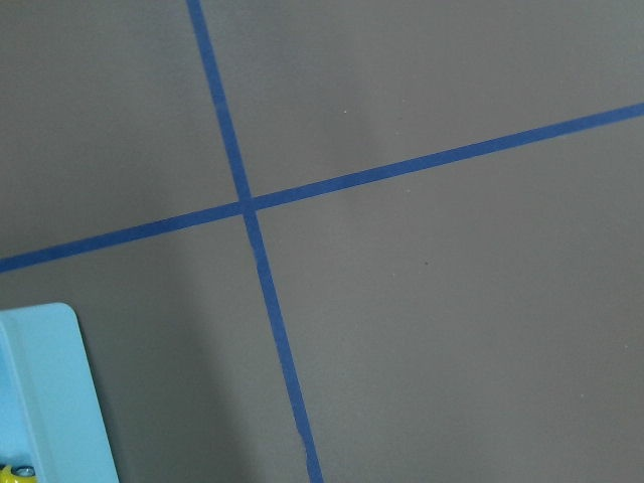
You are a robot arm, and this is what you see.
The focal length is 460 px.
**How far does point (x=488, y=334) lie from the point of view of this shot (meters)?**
0.385m

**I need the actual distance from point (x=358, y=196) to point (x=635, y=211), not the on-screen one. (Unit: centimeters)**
24.0cm

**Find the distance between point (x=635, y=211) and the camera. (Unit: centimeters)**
39.5cm

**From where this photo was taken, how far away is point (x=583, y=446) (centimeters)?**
39.4cm

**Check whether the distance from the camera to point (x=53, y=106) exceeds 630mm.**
No

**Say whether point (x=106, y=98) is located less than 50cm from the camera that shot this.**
Yes

